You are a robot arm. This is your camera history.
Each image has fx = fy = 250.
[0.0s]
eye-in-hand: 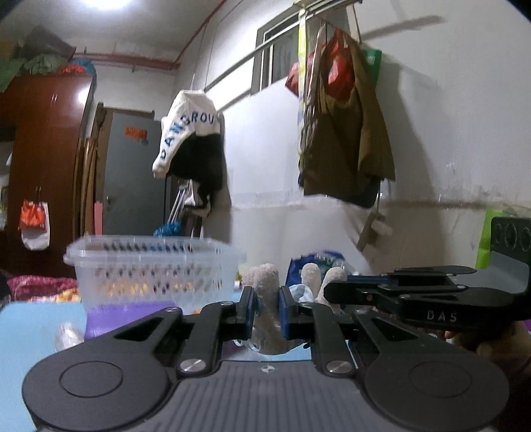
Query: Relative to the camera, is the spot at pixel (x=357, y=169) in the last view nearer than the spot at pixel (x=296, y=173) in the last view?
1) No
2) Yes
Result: 2) Yes
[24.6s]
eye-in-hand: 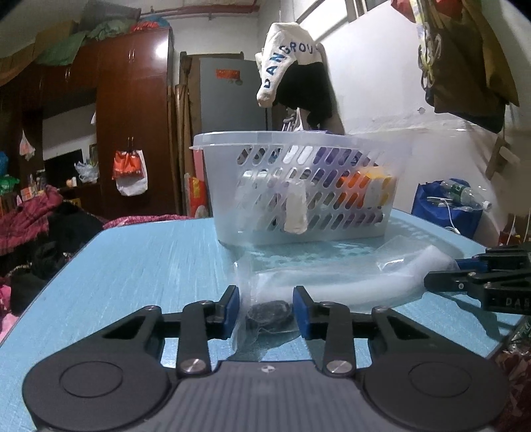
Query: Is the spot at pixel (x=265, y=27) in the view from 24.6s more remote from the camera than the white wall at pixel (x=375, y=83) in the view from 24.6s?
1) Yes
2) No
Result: 1) Yes
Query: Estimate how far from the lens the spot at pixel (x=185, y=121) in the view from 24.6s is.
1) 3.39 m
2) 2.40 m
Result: 2) 2.40 m
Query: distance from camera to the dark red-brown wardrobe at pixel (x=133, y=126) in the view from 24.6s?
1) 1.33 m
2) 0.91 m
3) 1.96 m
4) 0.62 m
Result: 3) 1.96 m
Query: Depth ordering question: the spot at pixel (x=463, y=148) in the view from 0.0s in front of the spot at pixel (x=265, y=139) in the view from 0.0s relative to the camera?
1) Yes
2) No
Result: 1) Yes
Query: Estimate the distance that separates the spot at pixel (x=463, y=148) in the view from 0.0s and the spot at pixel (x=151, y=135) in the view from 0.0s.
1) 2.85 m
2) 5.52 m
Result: 1) 2.85 m
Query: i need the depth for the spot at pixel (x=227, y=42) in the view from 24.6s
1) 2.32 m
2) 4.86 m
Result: 1) 2.32 m
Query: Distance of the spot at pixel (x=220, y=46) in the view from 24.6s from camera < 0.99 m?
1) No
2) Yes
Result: 1) No
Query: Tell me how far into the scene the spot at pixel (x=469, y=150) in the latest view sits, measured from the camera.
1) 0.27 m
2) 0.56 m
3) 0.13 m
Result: 2) 0.56 m
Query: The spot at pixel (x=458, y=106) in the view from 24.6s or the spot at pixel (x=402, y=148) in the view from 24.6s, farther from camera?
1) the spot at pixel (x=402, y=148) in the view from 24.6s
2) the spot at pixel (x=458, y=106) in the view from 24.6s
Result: 2) the spot at pixel (x=458, y=106) in the view from 24.6s
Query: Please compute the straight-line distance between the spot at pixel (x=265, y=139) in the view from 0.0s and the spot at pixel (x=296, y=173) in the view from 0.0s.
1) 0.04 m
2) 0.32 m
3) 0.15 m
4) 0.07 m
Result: 2) 0.32 m
